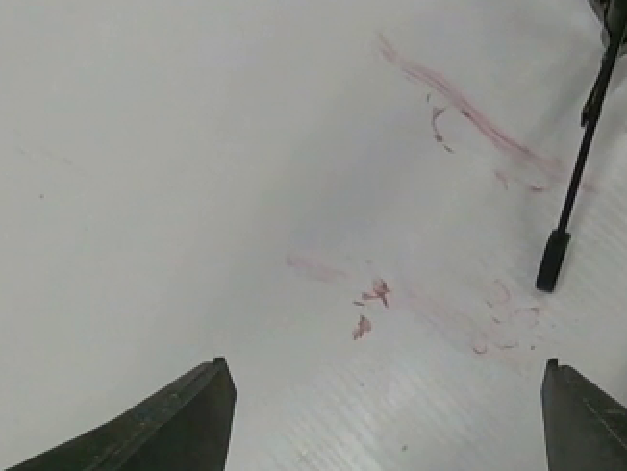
<question>Which one is deeper in the image, pixel (0, 266) or pixel (614, 377)? Answer in a sentence.</question>
<answer>Depth comparison of pixel (614, 377) and pixel (0, 266): the farther is pixel (0, 266).</answer>
<question>Which one is deeper in the image, pixel (112, 173) or pixel (595, 297)? Answer in a sentence.</question>
<answer>Depth comparison of pixel (595, 297) and pixel (112, 173): the farther is pixel (112, 173).</answer>
<question>Distance of pixel (112, 173) relative to pixel (258, 420)? Answer in meters. No need to be exact. Answer in a sentence.</question>
<answer>Measured point to point, pixel (258, 420) and pixel (112, 173) are 0.12m apart.</answer>
<question>depth of pixel (483, 129)
Answer in meters. No need to be exact. Answer in a sentence.</question>
<answer>The range from the camera to pixel (483, 129) is 0.30m.</answer>
<question>What's the range from the camera to pixel (624, 272)? Answer in meters. No need to be exact. Answer in a sentence.</question>
<answer>The depth at pixel (624, 272) is 0.27m.</answer>
<question>Report the depth value at pixel (258, 420). Answer in meters. No need to be exact. Answer in a sentence.</question>
<answer>Pixel (258, 420) appears at a camera distance of 0.29m.</answer>
<question>How far is pixel (483, 129) to pixel (624, 272)? Answer in meters. No need to be exact. Answer in a sentence.</question>
<answer>Pixel (483, 129) and pixel (624, 272) are 0.08m apart.</answer>
<question>Please compute the straight-line distance between pixel (614, 377) and pixel (595, 297). Answer in meters. No need to be exact. Answer in a sentence.</question>
<answer>A straight line from pixel (614, 377) to pixel (595, 297) would be 0.03m long.</answer>
